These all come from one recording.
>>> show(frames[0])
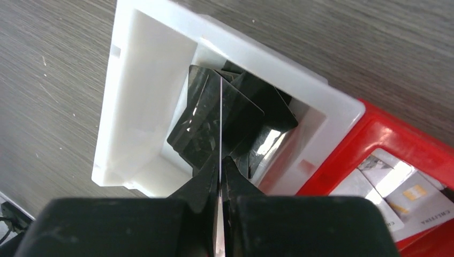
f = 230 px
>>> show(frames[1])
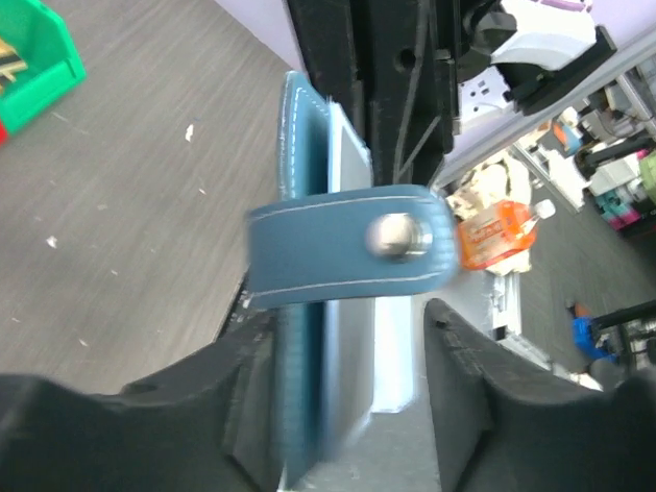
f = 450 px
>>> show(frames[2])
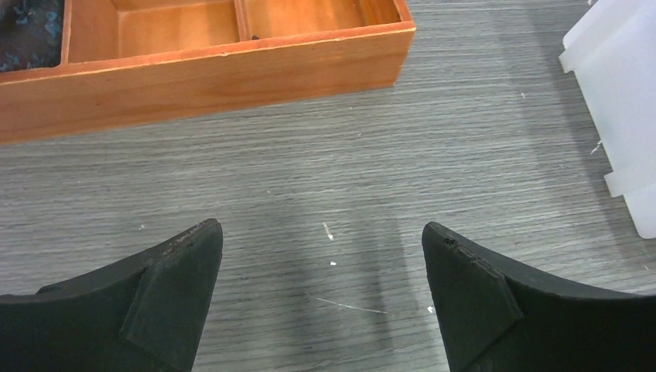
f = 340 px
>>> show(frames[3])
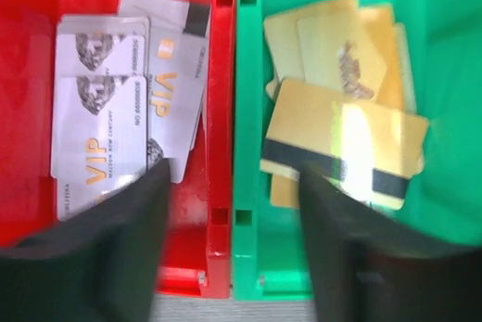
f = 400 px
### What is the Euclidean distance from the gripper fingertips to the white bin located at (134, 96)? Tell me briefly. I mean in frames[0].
The gap is 68 mm.

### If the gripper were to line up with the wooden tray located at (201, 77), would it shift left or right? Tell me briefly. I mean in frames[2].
I'd say left.

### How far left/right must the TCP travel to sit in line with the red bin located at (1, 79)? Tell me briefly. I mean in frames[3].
Maybe 110 mm to the left.

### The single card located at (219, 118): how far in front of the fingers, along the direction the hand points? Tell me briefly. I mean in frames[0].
About 43 mm along the axis.

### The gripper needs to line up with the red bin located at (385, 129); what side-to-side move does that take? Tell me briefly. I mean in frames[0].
64 mm to the right, roughly.

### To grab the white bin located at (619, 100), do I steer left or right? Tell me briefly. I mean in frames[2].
Right, no doubt.

